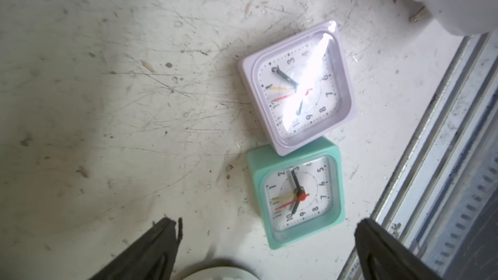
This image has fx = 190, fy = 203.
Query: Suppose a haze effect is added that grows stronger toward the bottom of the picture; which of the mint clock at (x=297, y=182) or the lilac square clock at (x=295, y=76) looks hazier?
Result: The mint clock
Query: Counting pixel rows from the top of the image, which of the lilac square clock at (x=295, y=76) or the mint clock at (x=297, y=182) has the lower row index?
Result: The lilac square clock
